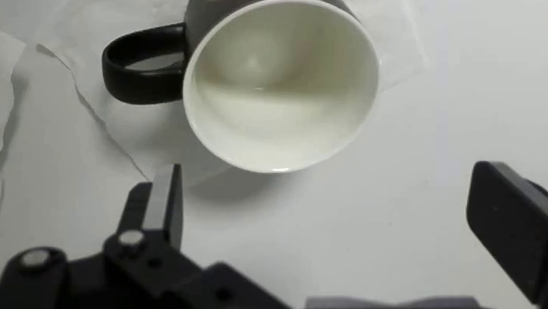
From the camera's viewpoint, the farther of the spot at (267, 232) and the spot at (545, 8) is the spot at (267, 232).
Looking through the camera, the spot at (435, 42) is about 0.336 meters away.
The photo places the white counter at (505, 110) at a depth of 0.375 meters.
